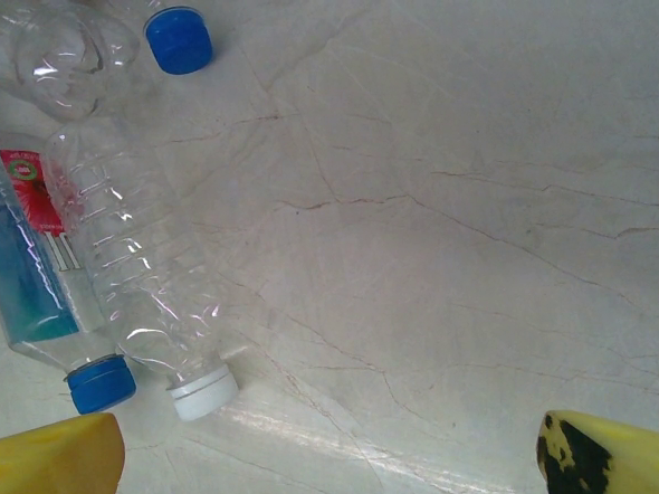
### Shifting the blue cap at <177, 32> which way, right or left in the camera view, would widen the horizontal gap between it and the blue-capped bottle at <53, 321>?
right

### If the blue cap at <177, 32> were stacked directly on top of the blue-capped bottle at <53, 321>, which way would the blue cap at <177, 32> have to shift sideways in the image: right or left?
left

